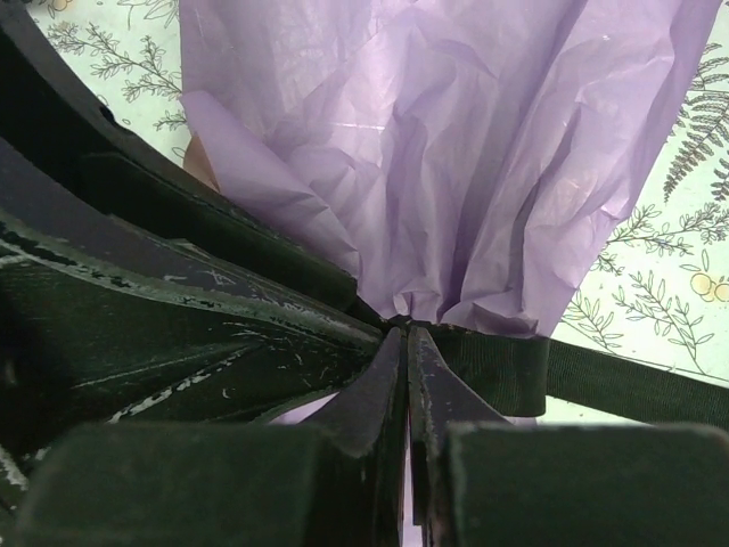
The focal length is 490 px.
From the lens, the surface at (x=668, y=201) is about 21 cm away.
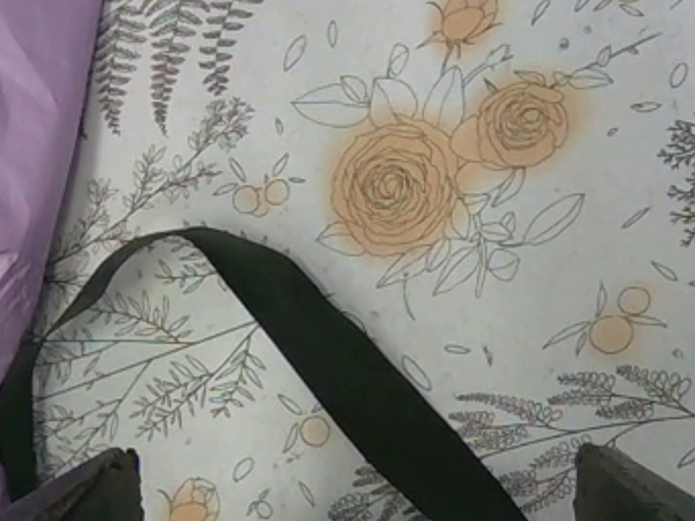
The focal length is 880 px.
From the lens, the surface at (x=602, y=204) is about 25 cm away.
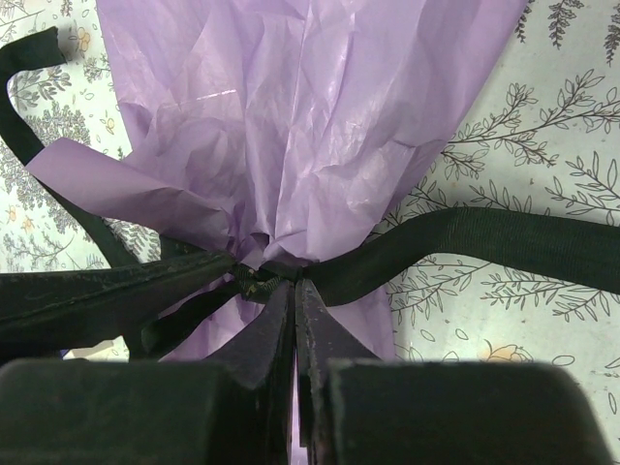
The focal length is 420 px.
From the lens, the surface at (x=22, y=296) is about 12 cm away.
